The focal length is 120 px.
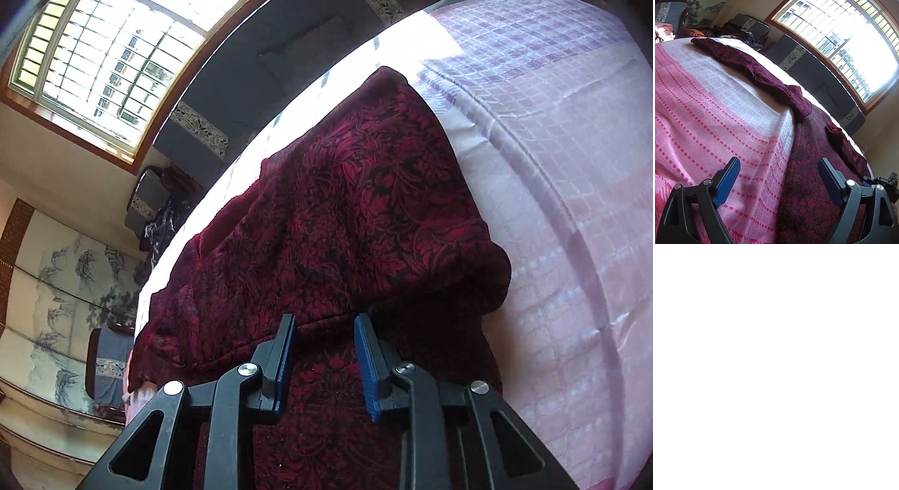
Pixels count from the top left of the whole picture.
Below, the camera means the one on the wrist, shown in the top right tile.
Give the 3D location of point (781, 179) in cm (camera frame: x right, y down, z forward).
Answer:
(0.6, 7.5, 13.9)

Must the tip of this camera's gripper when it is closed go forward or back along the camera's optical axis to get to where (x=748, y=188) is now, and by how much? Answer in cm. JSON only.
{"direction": "back", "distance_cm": 3.4}

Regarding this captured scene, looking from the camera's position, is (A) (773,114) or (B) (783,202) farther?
(A) (773,114)

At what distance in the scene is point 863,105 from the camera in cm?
143.5

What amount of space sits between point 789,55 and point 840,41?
2.901 ft

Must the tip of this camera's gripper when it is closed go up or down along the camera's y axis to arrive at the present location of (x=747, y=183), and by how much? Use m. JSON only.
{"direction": "down", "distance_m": 0.019}

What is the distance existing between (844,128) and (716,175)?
159.9cm

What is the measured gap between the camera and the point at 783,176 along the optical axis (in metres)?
0.144

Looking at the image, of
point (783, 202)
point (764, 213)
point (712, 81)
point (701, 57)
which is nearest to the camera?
point (764, 213)

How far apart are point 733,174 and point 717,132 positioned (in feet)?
0.196

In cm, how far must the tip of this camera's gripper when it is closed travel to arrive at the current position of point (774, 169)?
1.8

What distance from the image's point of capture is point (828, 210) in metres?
0.109

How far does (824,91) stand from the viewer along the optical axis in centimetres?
120.4

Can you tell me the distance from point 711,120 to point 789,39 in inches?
53.41

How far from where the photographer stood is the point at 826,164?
9.3 centimetres

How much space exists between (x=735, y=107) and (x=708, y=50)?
0.685 ft

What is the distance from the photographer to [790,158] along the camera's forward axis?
0.580ft

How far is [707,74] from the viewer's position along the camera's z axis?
0.176m

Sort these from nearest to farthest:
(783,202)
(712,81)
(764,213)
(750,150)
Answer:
(764,213) < (783,202) < (750,150) < (712,81)

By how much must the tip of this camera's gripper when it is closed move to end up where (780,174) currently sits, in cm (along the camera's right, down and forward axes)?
(0.2, 2.8, 1.4)

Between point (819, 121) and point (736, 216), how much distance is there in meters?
0.320

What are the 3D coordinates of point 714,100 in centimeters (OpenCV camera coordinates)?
(-9.3, -3.3, 15.2)

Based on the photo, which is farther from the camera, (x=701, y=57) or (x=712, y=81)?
(x=701, y=57)

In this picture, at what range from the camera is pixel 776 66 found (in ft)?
1.632

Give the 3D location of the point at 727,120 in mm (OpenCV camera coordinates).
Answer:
(-67, -2, 145)

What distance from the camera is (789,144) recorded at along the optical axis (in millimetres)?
194
